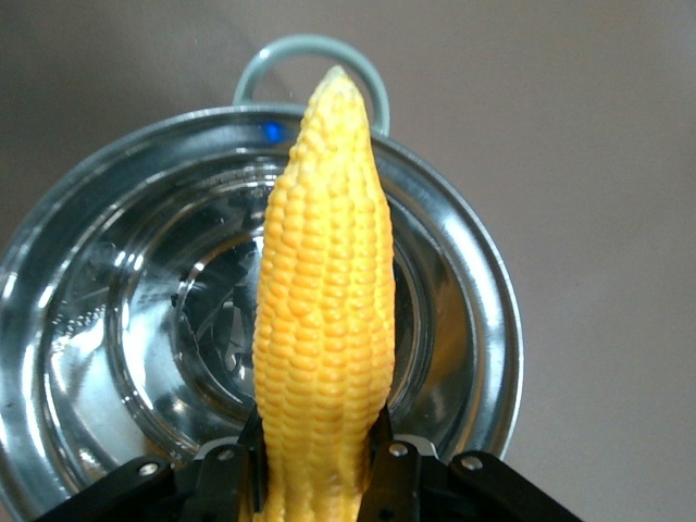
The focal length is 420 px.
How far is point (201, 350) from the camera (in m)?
0.285
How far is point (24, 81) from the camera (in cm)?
28.1
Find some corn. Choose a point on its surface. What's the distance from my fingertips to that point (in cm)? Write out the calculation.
Where the fingertips would meet: at (322, 415), depth ≈ 16.4 cm
Corn: at (327, 303), depth ≈ 12.0 cm
Ahead = object depth - fingertip depth = 12.0 - 16.4 = -4.4 cm
Right of the fingertips ≈ 0.4 cm
Down from the fingertips ≈ -4.8 cm
Total distance = √(ahead² + right² + down²) = √((-4.4)² + 0.4² + (-4.8)²) = 6.5 cm
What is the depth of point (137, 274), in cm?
23.6
